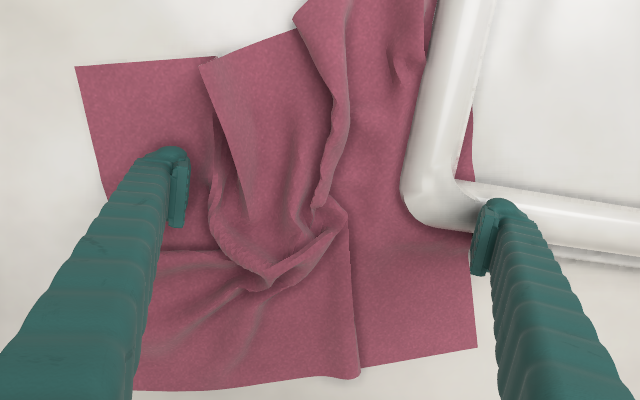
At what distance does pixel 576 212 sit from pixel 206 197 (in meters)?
0.258

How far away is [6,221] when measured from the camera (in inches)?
11.76

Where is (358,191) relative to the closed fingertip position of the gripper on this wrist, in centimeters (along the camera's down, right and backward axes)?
(-1.0, 1.9, -1.4)

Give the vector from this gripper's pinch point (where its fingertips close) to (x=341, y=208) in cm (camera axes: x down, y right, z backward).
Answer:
(0.2, 0.7, -0.9)

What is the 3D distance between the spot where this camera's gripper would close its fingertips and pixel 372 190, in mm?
32

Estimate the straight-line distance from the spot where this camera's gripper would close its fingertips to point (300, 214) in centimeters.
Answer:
2.4

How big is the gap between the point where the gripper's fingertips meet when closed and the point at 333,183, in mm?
18

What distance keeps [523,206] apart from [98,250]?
26.9 centimetres

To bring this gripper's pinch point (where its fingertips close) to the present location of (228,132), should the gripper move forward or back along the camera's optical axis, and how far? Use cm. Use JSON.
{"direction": "back", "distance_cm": 2.7}

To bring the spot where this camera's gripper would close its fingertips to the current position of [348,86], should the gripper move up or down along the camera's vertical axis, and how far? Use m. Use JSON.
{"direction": "up", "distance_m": 0.081}

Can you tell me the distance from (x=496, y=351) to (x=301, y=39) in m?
0.220

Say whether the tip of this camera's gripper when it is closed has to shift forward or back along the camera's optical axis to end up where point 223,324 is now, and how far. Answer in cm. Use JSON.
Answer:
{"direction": "forward", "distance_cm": 2.6}

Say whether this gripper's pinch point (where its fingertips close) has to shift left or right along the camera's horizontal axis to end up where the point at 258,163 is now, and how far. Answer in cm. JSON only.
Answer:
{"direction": "left", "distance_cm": 5.0}

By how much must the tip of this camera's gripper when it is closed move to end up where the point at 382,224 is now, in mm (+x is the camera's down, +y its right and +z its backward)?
(14, 36, -13)

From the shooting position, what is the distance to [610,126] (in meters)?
0.319

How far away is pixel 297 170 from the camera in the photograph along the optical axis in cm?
29.5

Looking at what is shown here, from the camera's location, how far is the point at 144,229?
156 mm

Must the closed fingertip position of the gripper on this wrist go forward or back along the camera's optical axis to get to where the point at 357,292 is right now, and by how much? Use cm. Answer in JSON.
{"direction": "forward", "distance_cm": 3.4}

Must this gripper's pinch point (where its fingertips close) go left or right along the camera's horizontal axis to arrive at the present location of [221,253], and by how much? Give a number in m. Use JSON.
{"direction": "left", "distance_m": 0.076}

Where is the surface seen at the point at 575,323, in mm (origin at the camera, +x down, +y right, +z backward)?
(37, 76, -133)
